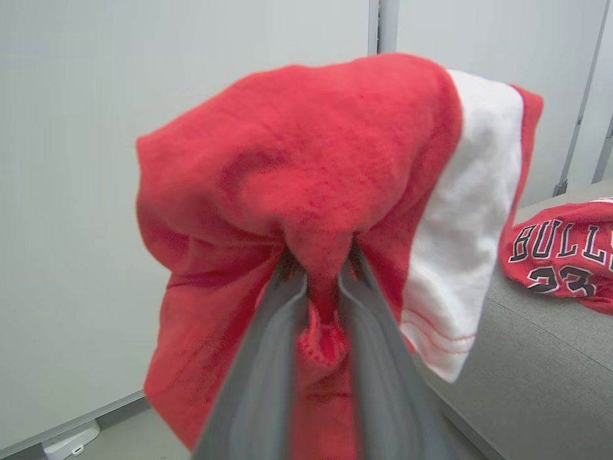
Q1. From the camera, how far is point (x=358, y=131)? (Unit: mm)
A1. about 80 millimetres

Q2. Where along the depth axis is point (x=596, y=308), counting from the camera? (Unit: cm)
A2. about 37.0 centimetres

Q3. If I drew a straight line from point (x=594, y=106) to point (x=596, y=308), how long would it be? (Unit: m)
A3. about 1.167 metres

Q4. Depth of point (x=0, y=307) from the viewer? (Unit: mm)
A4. about 493 millimetres

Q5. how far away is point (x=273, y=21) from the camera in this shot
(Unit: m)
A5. about 0.530 metres

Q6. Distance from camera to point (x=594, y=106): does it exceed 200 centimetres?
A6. no

